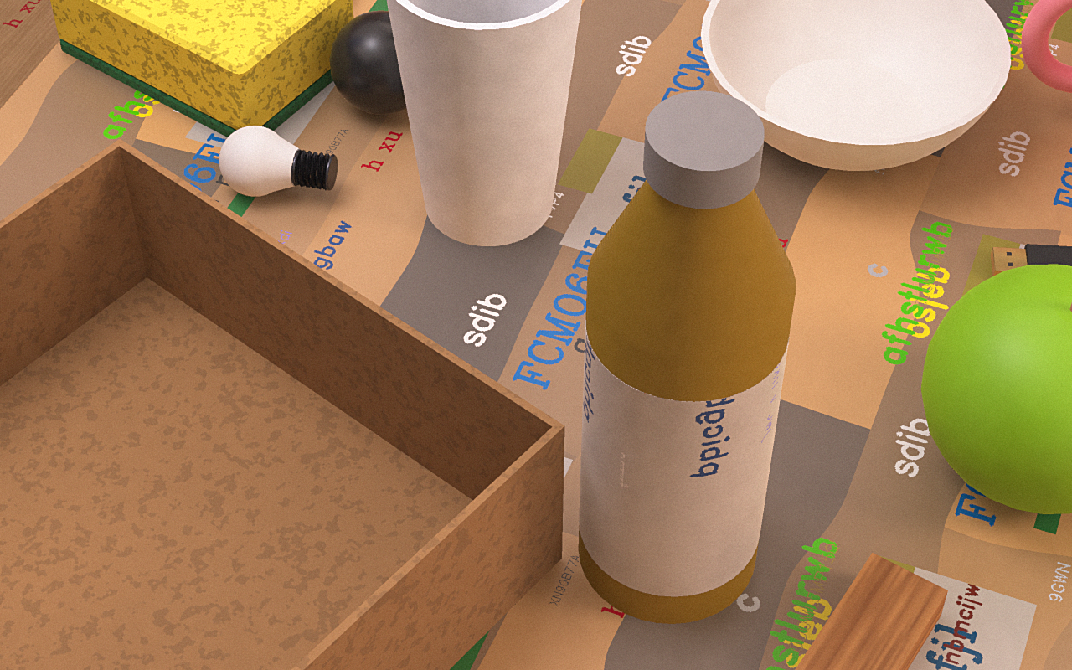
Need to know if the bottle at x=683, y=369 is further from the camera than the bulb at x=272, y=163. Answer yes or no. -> No
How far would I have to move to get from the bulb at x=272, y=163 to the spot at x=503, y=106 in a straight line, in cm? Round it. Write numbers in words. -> Ten centimetres
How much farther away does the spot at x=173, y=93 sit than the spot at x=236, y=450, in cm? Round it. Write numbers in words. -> Eleven centimetres
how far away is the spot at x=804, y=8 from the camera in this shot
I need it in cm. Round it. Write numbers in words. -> Seventy-eight centimetres
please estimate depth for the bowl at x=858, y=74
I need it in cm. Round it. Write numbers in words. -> Seventy-seven centimetres
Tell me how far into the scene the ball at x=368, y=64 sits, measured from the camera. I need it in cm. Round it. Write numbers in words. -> Seventy-three centimetres
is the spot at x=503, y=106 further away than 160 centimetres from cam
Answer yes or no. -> No
